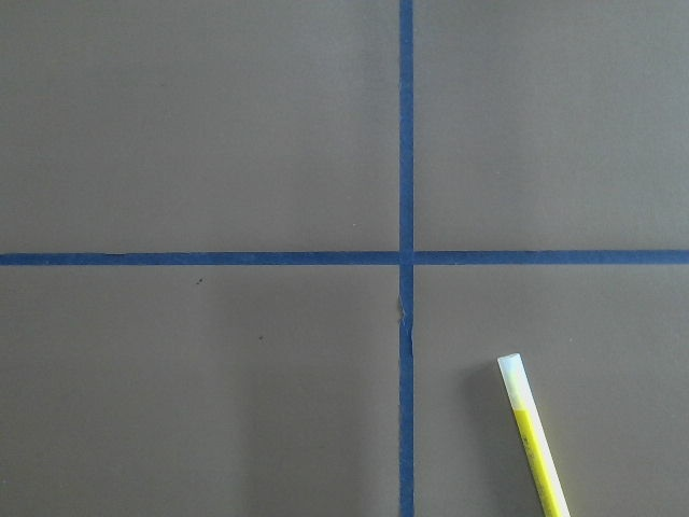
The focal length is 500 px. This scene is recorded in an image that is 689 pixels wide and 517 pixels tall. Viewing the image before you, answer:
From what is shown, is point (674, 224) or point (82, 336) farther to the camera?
point (82, 336)

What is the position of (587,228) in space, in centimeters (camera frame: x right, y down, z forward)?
(17.4, -2.0, 35.8)

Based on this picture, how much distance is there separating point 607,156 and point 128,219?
1.204 ft

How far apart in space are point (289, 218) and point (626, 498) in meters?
0.311

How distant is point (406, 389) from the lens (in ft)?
1.193

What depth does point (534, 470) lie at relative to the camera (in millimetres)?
342

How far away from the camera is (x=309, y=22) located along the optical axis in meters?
0.392

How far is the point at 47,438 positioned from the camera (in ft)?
1.283

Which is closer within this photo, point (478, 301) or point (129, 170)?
point (478, 301)

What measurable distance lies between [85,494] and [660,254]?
46.4 cm

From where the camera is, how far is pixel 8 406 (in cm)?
39.7

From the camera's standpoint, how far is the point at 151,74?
15.89 inches

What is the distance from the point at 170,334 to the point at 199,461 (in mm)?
99

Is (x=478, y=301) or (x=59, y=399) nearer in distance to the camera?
(x=478, y=301)

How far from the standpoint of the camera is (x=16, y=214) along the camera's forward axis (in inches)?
16.07

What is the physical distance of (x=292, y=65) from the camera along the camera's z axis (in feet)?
1.283

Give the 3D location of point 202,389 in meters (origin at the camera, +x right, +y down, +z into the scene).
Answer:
(-0.109, 0.101, 0.380)

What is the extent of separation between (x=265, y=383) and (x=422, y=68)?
268mm

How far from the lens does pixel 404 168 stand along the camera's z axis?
0.375 meters

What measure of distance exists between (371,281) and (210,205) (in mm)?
140

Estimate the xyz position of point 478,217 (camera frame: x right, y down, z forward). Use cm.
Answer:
(9.8, -2.9, 36.7)
